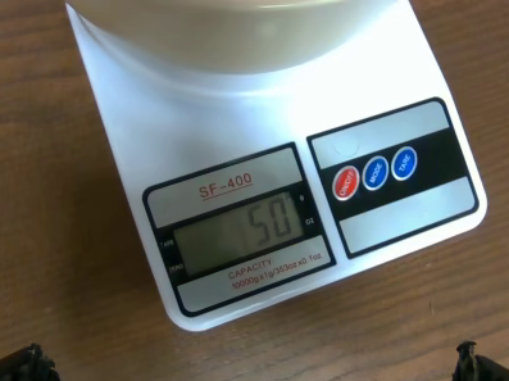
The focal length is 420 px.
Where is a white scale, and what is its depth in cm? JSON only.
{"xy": [298, 167], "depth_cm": 17.5}
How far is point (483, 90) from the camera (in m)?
0.214
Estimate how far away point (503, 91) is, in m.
0.215
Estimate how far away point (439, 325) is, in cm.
19.1
